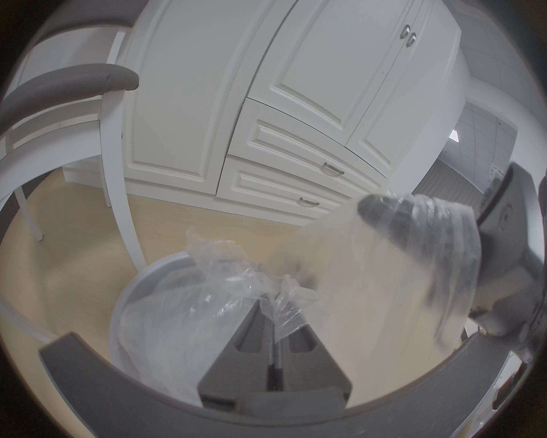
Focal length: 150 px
Any idea how far the spot at pixel (197,148) is from the spot at pixel (177,176) in centimeters? Reply in plain English.
Answer: Approximately 13.3 centimeters.
Has the spot at pixel (250,225) got more than 100 centimeters of space between it and the camera? Reply YES or NO.
Answer: NO
How far would I have to move to get from the spot at pixel (295,116) to the spot at pixel (250,225) in a straight line in centimeters? Reply in plain English.
Answer: Best guess: 45.4 centimeters.
Estimate depth: the spot at pixel (165,182). Use centimeters. Reply in plain English.
Answer: It's 45.9 centimeters away.
Work out how far the spot at pixel (355,109) is from the camera's viewpoint. Use centimeters. Reply in plain English.
Answer: The camera is 40.6 centimeters from the spot at pixel (355,109).
How much is the distance from the spot at pixel (355,109) to the spot at pixel (165,182) in centimeters? Reply in plain English.
Answer: About 73.5 centimeters apart.
